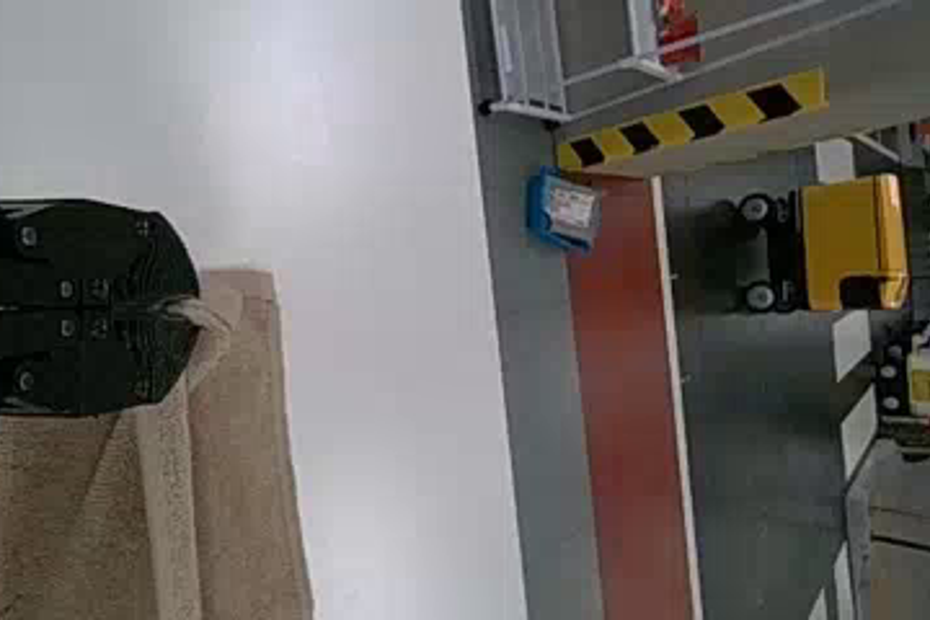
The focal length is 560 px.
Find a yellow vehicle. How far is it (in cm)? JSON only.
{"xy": [835, 226], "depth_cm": 306.7}
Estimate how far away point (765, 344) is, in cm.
379.9
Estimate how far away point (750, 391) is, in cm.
351.8
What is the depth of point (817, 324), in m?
4.805
